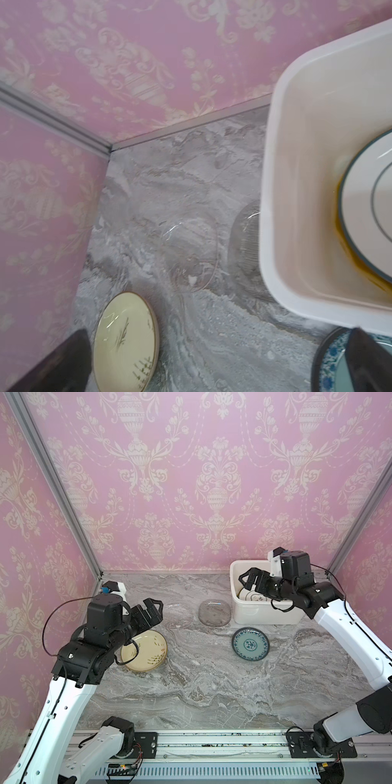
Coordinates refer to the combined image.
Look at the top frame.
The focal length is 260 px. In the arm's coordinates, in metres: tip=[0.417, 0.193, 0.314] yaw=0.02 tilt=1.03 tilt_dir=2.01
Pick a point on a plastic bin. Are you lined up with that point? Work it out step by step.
Plastic bin: at (284, 171)
Where the gripper would land if lowered vertically: (351, 329)
Gap right in the picture: about -0.006 m
Gap up in the picture: about 0.132 m
Picture right, in the arm's axes = (cos(yaw), sin(yaw)) = (cos(0.02), sin(0.02)) = (1.000, 0.020)
Picture up, in the arm's axes = (-sin(yaw), cos(yaw)) = (-0.020, 1.000)
Move = gap right * picture right + gap up * picture up = -0.006 * (1.000, 0.020) + 0.132 * (-0.020, 1.000) = (-0.009, 0.132) m
Target = tip + move = (0.417, 0.193) + (-0.009, 0.132) = (0.408, 0.325) m
Distance to move = sqrt((-0.009)^2 + 0.132^2) = 0.132 m
Lined up (within 0.02 m)? 0.132 >= 0.02, so no
